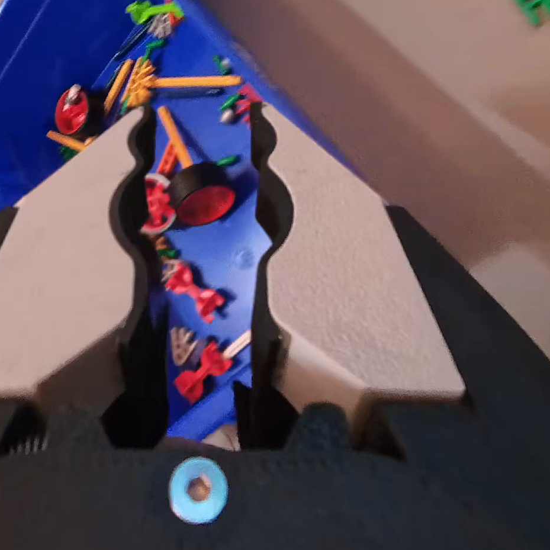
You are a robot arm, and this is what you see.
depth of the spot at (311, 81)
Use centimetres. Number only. 28.5
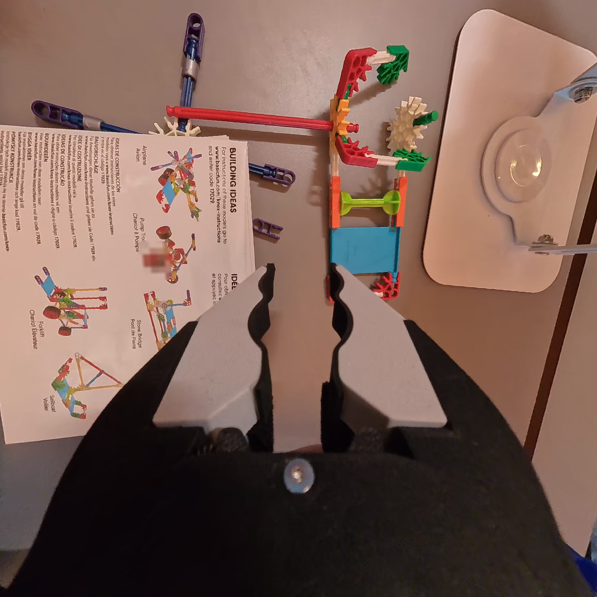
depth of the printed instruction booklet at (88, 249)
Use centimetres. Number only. 16.0
